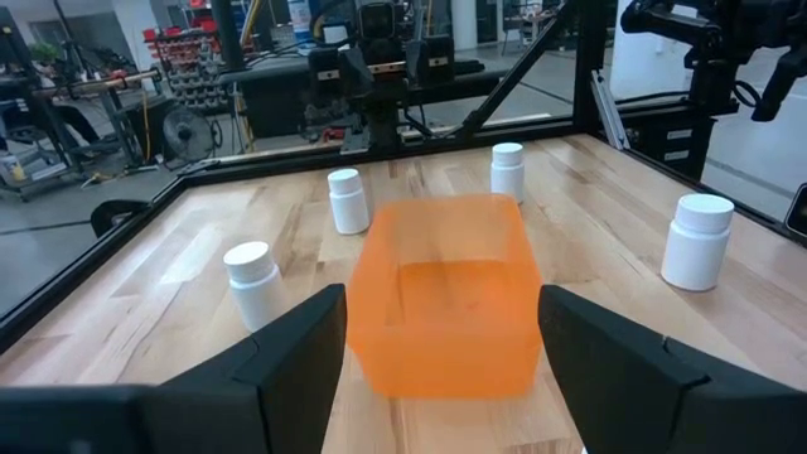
**Question:** Give me the depth of the orange basket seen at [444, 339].
(A) 0.077 meters
(B) 0.245 meters
(C) 0.043 meters
(D) 0.137 meters
**Answer:** B

